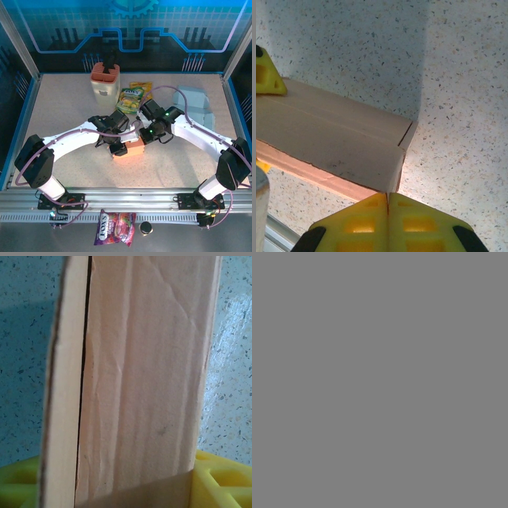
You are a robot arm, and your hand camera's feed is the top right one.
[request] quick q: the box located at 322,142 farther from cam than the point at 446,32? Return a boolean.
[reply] false
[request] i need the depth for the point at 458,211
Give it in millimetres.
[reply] about 210 millimetres
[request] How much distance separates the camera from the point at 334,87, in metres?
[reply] about 0.220 metres
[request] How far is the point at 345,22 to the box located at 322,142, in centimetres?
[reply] about 15.3 centimetres
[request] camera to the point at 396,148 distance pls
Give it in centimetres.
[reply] about 11.7 centimetres
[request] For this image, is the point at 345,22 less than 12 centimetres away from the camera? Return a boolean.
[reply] false
